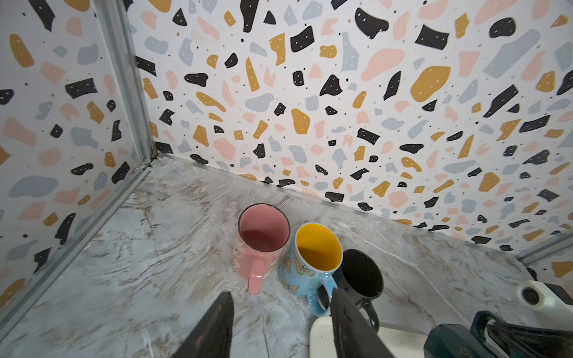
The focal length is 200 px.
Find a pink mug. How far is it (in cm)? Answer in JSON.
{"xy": [263, 234], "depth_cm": 38.5}
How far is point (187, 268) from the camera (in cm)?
36.8
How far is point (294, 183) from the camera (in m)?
0.585
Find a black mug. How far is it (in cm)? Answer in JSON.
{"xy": [357, 276], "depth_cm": 38.7}
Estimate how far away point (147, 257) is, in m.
0.363
